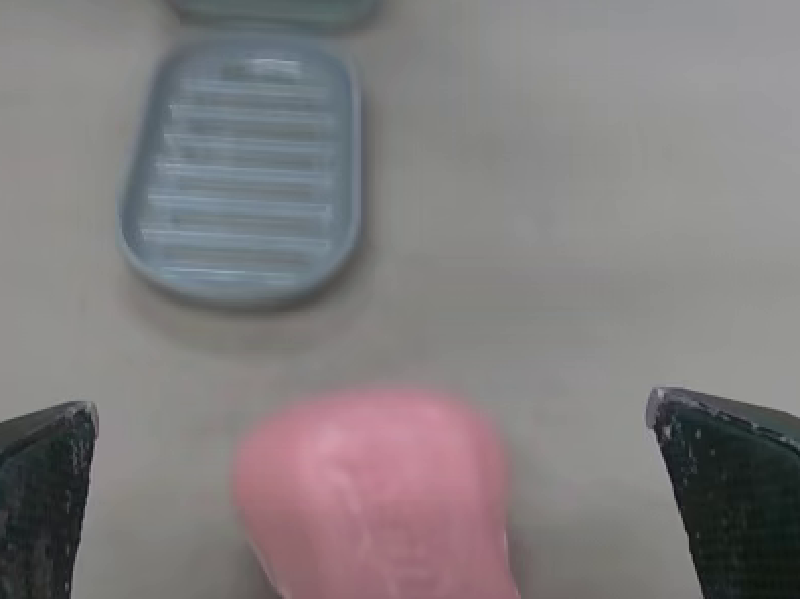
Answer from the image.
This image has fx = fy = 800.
Any idea how wide the grey lid located at 240,201 is?
[A] 10.8 centimeters
[B] 6.2 centimeters
[C] 32.7 centimeters
[D] 18.8 centimeters
-> B
Do you think the pink soap bar or the grey lid located at 240,201 is closer to the camera?
[A] the grey lid
[B] the pink soap bar
-> B
